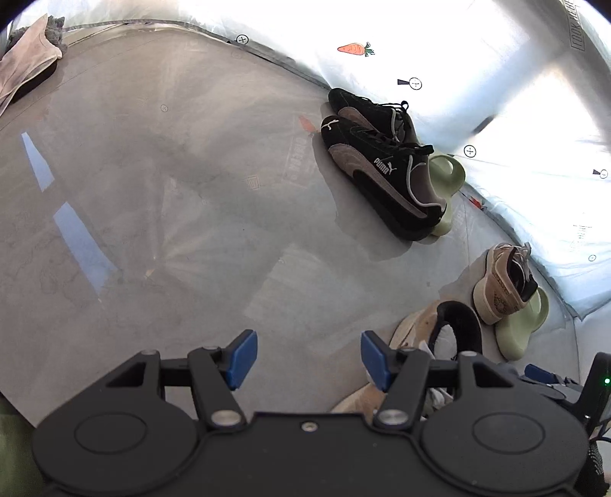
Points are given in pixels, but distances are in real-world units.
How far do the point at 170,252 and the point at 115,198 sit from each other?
92 millimetres

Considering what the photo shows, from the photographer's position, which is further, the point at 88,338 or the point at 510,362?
the point at 510,362

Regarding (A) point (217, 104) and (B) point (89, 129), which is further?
(A) point (217, 104)

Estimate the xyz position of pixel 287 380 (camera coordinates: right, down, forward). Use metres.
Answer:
(-0.021, 0.104, 0.244)

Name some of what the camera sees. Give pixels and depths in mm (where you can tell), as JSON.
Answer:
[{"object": "carrot sticker", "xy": [355, 49], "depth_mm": 449}, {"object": "green slide", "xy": [449, 180], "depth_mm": 493}, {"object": "tan sneaker", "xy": [439, 337]}, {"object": "beige cloth", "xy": [27, 65]}]

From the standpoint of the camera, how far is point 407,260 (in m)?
0.388

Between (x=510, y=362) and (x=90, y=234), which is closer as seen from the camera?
(x=90, y=234)

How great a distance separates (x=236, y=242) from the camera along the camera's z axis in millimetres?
285

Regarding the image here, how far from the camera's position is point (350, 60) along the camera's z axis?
470 millimetres

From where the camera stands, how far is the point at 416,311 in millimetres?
353

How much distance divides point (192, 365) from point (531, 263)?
901 mm

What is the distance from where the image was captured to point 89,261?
0.206 m

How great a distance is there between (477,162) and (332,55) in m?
0.393

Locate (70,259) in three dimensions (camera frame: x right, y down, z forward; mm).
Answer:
(-226, -6, 196)

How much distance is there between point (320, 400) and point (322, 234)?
0.189 m

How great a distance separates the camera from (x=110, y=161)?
255 millimetres

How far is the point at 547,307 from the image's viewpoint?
0.423m

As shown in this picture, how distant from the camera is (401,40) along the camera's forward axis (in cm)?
39.9
